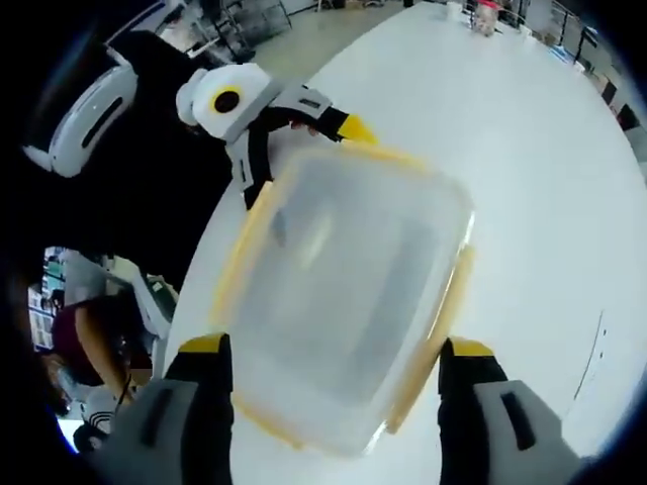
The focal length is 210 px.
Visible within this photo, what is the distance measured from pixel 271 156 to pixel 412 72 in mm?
298

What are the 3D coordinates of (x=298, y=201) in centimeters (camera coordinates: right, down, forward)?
(-4.1, -5.1, 23.6)

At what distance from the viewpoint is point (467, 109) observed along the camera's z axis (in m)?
0.23

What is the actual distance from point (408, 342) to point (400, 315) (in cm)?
2.6

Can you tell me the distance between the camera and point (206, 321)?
0.22 m

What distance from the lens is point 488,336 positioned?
0.15 metres

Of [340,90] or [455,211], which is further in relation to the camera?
[340,90]

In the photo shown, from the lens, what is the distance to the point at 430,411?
0.476 ft

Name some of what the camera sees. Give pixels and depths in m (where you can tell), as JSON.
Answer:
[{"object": "lid", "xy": [349, 293], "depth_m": 0.196}, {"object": "white tabletop", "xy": [527, 151]}]

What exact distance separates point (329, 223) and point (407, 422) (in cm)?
22.3

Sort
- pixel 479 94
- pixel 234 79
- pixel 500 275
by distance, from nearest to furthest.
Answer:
pixel 234 79, pixel 500 275, pixel 479 94

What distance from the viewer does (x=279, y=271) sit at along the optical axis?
0.22 metres

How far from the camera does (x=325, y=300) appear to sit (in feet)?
0.66

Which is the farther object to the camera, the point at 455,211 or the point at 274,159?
the point at 274,159

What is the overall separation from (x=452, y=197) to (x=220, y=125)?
24.5 centimetres

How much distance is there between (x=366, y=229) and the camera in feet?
0.69

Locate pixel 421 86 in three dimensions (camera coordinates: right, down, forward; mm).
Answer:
(140, -263, 255)

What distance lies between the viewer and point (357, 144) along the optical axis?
0.16 m
